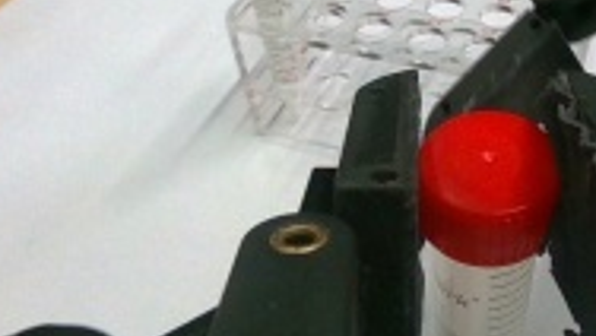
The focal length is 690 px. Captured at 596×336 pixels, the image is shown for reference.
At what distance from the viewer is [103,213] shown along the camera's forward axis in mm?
339

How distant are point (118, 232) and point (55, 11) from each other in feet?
0.643

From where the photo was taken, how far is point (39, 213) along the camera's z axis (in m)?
0.345

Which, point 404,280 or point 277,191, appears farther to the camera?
point 277,191

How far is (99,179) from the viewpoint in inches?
13.94

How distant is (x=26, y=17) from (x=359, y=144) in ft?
1.391

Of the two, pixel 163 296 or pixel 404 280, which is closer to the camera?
pixel 404 280

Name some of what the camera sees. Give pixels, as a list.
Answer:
- clear plastic graduated tube [483, 264]

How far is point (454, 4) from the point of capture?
0.298 m

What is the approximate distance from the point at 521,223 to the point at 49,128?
33.9 cm

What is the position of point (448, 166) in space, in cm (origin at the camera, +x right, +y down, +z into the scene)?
(2.0, 0.0, 9.0)

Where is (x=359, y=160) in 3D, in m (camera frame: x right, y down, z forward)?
(0.008, -0.001, 0.082)

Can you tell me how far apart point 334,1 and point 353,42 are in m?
0.031

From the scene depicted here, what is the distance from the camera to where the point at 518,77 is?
0.147 metres

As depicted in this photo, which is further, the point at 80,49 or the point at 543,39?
the point at 80,49

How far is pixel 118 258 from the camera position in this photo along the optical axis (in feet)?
1.050

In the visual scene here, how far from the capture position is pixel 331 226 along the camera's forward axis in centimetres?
7.3

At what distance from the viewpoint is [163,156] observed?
359 millimetres
